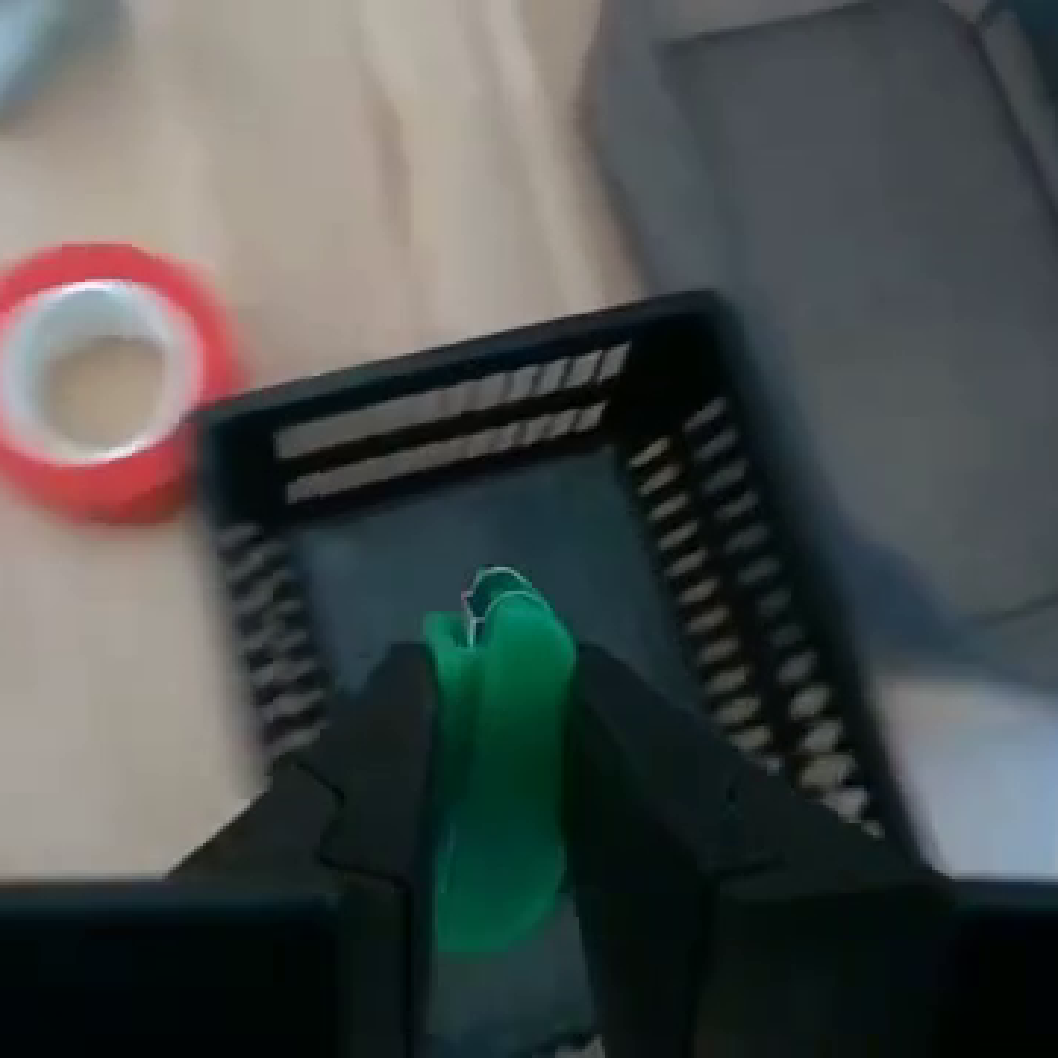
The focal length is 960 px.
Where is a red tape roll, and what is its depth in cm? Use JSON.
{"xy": [92, 292], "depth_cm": 21.1}
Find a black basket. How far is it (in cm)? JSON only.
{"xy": [553, 451], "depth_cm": 22.8}
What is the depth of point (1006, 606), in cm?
23.4
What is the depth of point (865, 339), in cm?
24.6
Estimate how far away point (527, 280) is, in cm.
24.4
